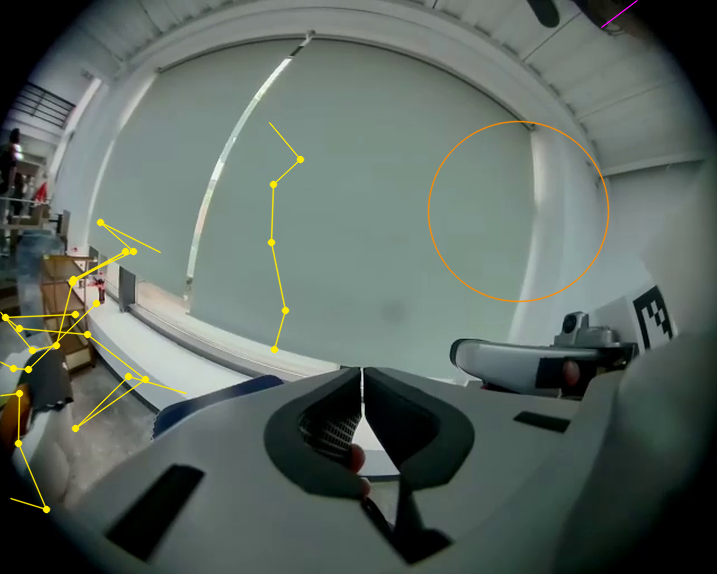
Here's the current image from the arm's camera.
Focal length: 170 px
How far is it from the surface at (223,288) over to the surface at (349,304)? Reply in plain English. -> About 54.6 cm.
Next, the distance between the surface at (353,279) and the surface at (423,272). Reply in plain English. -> Approximately 29.6 cm.
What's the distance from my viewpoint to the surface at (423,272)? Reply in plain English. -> It's roughly 68.9 cm from the lens.
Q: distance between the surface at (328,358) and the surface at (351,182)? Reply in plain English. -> I get 73.4 cm.
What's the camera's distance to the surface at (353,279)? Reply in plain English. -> The camera is 66.3 cm from the surface at (353,279).
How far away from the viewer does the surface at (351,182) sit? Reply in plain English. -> About 61.6 cm.
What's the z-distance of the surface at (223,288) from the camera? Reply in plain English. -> About 61.4 cm from the camera.
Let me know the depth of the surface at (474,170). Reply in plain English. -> Maybe 65.5 cm.
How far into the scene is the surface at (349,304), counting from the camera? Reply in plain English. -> It's about 67.3 cm away.
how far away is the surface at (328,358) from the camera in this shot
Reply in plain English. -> Roughly 68.8 cm from the viewpoint.
